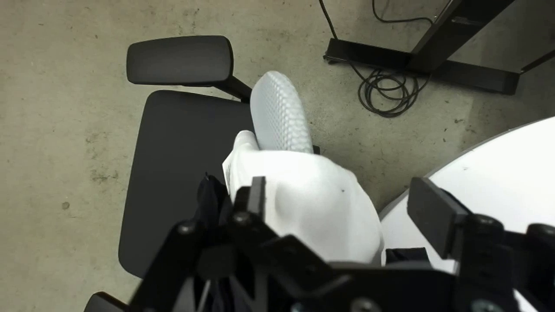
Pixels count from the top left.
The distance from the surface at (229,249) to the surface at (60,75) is 163cm.
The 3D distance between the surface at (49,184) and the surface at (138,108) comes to 52cm.
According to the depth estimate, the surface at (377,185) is 118cm from the camera.
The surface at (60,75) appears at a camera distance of 139cm.
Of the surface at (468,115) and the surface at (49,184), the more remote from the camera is the surface at (49,184).
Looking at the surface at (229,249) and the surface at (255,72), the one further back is the surface at (255,72).
